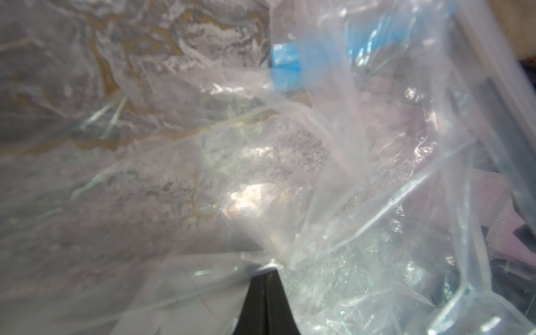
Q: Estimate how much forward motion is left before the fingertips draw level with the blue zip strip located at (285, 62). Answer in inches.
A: 0.9in
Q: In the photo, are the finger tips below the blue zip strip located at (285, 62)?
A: yes
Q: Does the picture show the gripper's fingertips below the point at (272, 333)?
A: no
